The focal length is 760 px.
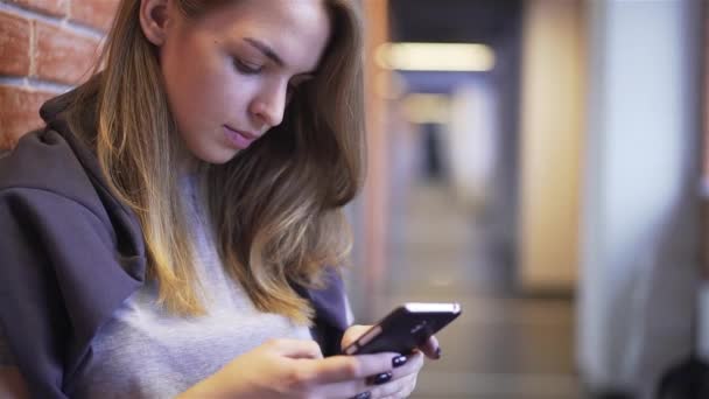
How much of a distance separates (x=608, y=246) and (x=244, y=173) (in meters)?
3.27

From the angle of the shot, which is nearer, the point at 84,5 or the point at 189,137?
the point at 189,137

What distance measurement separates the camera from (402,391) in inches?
45.0

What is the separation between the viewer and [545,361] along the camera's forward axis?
4.91 metres

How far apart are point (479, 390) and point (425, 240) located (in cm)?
758

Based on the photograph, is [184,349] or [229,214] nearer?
[184,349]

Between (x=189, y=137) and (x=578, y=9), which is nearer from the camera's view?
(x=189, y=137)

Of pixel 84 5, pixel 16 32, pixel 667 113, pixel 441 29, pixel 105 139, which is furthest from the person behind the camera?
pixel 441 29

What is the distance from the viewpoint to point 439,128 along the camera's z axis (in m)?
37.2

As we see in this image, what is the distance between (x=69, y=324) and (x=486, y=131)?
47.6ft

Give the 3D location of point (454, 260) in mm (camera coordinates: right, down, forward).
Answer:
(1230, 755, 9375)

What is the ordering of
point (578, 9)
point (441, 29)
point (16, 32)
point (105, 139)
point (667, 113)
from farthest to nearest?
point (441, 29), point (578, 9), point (667, 113), point (16, 32), point (105, 139)

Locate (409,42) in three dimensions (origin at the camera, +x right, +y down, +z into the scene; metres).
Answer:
(0.94, -2.67, 12.95)

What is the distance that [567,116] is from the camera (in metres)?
6.74

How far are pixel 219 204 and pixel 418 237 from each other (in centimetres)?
1114

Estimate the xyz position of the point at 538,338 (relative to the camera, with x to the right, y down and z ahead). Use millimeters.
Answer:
(1329, 1008, 5496)

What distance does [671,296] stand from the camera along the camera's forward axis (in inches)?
159

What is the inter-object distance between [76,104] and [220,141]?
21 cm

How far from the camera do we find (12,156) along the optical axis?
97 centimetres

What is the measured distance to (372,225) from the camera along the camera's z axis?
672 cm

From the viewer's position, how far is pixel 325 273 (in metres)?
1.38

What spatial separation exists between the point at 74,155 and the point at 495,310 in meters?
5.76

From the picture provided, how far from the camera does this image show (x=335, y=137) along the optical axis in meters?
1.28
